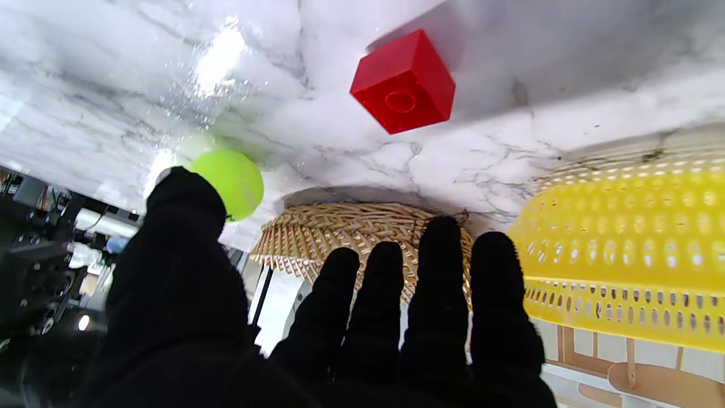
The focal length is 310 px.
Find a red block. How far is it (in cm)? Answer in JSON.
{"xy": [404, 85], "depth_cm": 12.5}
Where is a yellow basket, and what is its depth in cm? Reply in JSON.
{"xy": [618, 230], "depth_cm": 14.3}
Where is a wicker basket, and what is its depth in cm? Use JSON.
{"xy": [320, 227], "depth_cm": 29.1}
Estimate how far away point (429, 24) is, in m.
0.118
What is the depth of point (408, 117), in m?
0.140
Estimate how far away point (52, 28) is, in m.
0.178
